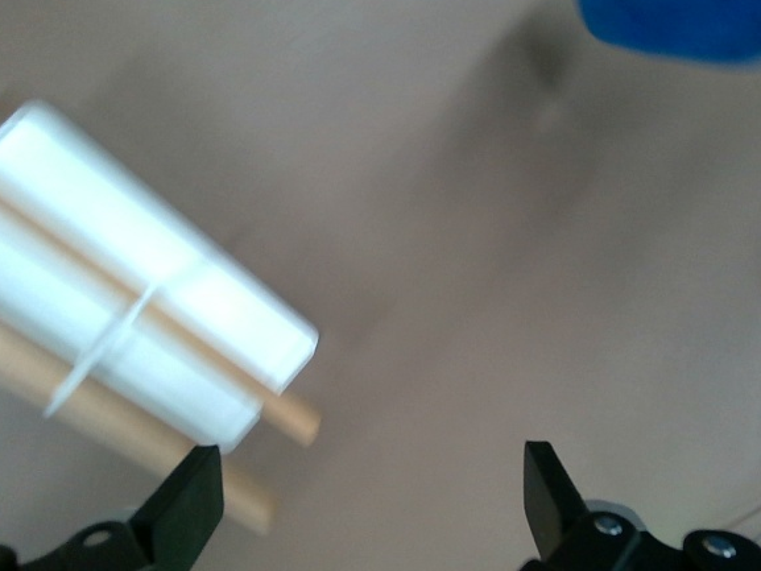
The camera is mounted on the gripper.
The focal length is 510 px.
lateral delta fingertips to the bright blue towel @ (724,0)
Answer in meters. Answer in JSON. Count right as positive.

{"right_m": 0.182}

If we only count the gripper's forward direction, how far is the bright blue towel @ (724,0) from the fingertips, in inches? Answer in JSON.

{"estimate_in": 5.0}

